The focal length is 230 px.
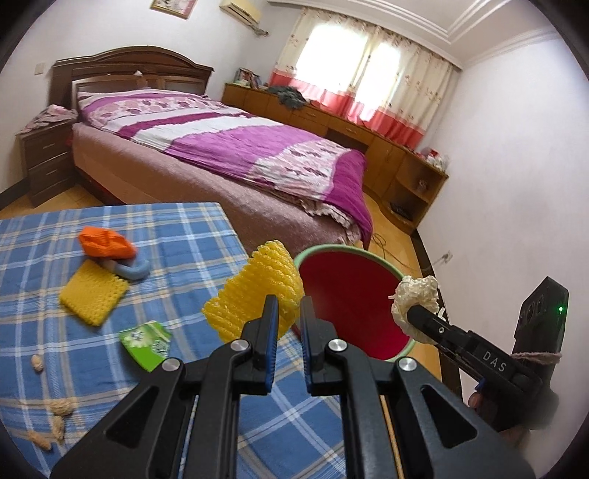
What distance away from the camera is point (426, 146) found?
8.599 feet

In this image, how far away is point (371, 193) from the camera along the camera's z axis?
279.8 cm

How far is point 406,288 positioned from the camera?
0.628 ft

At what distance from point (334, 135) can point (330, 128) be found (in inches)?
4.14

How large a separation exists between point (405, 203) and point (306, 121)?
168.2cm

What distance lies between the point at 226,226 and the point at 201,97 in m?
2.493

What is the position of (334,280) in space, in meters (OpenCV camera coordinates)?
(0.089, 0.075, 0.459)

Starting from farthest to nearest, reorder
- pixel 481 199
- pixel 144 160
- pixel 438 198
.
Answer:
pixel 438 198 > pixel 481 199 > pixel 144 160

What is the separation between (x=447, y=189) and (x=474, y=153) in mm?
477

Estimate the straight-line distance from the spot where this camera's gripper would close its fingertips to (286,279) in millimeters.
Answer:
14

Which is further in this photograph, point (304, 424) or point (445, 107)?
point (445, 107)

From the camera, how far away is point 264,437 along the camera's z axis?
16.1cm

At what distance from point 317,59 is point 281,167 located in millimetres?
2955

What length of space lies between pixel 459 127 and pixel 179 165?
2690mm

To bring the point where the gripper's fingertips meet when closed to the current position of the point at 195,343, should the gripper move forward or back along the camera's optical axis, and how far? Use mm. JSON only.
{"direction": "forward", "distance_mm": 90}

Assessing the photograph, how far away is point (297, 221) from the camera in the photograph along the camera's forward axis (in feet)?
2.418

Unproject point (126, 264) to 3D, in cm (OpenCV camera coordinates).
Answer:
(-23.5, 2.8, 25.8)

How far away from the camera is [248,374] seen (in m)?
0.065

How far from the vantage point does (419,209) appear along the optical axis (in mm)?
2277

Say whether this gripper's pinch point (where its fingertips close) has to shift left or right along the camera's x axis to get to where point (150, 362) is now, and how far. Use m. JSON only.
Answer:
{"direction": "left", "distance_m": 0.132}

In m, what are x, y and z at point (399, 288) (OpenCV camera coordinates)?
(0.104, 0.043, 0.199)

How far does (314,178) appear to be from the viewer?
81.6 cm

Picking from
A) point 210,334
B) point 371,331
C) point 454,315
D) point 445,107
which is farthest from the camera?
point 445,107

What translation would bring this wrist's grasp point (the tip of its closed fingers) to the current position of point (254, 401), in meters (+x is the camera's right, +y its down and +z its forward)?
(-0.038, 0.129, 0.061)

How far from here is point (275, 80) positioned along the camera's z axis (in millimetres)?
2740

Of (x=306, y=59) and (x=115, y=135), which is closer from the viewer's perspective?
(x=115, y=135)

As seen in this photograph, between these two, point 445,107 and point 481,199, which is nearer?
point 481,199
